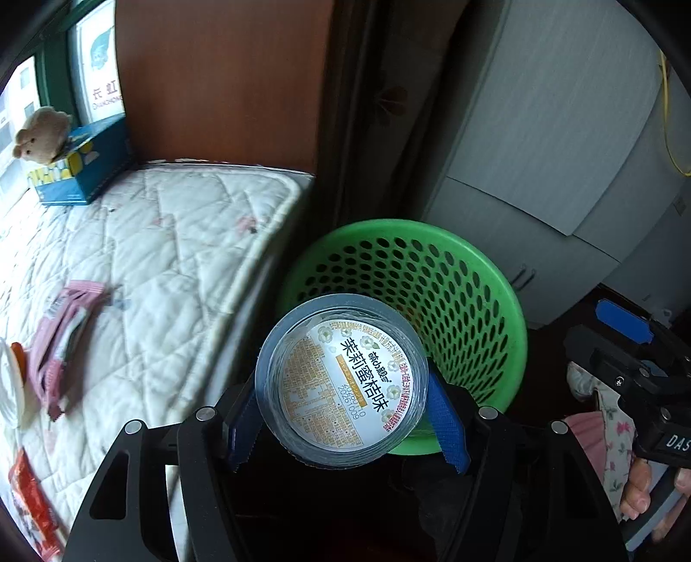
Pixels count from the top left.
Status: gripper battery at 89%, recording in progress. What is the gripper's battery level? 89%
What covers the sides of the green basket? Its sides are covered with rows of small holes.
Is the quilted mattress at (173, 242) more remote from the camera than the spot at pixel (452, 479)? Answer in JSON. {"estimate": false}
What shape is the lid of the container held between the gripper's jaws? The lid is round.
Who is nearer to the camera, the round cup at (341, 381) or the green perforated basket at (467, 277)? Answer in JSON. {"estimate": "round cup"}
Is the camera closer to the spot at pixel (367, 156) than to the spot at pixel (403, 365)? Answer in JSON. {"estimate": false}
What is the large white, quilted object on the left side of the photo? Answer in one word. Mattress
